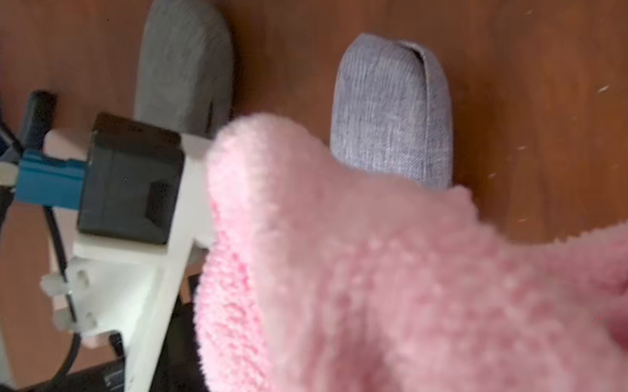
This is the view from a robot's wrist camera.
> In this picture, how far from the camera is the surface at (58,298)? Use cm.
18 cm
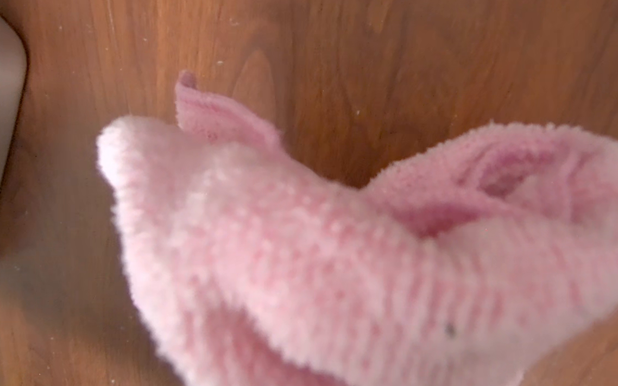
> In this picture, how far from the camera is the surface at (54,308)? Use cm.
24 cm
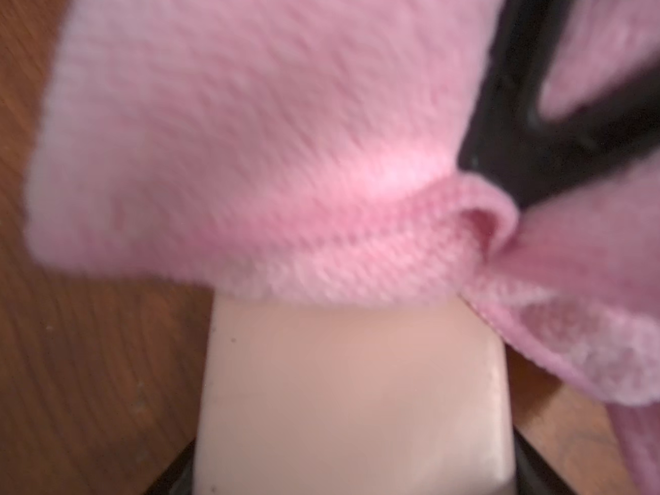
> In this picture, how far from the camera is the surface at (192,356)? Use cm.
11 cm
